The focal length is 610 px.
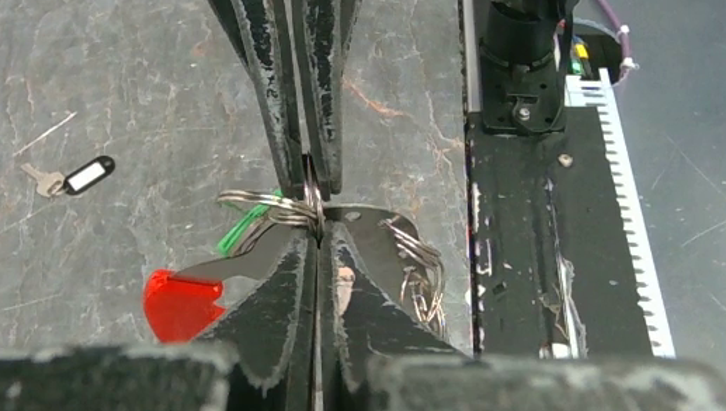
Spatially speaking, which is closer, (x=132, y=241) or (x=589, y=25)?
(x=132, y=241)

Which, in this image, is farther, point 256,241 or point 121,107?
point 121,107

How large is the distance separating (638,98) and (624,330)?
22.2 cm

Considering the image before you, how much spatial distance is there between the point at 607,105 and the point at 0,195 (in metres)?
0.540

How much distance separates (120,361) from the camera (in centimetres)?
3.4

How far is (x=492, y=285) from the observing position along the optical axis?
45.4 cm

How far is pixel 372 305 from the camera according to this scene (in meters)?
0.096

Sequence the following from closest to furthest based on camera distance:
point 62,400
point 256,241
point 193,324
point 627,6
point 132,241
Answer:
point 62,400 < point 256,241 < point 193,324 < point 132,241 < point 627,6

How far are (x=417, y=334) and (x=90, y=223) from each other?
473 mm

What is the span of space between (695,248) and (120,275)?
17.13 inches

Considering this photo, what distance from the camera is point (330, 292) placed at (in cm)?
10.1

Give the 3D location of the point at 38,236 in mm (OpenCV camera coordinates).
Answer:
(-269, 26, 490)

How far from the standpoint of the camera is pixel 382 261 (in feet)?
0.527

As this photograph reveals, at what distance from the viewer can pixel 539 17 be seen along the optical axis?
1.588ft

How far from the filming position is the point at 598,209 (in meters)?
0.483

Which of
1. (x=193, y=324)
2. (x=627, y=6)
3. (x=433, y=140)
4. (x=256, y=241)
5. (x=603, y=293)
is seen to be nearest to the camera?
(x=256, y=241)

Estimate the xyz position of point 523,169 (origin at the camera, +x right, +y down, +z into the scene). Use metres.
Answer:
(0.131, -0.031, 0.508)

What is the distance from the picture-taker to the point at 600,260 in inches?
18.12

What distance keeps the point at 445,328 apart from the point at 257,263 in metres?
0.301

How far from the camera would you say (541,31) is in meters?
0.514

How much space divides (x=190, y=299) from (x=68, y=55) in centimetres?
54.8

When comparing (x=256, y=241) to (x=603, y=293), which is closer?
(x=256, y=241)

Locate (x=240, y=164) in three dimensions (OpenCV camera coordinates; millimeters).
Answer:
(-107, -36, 523)
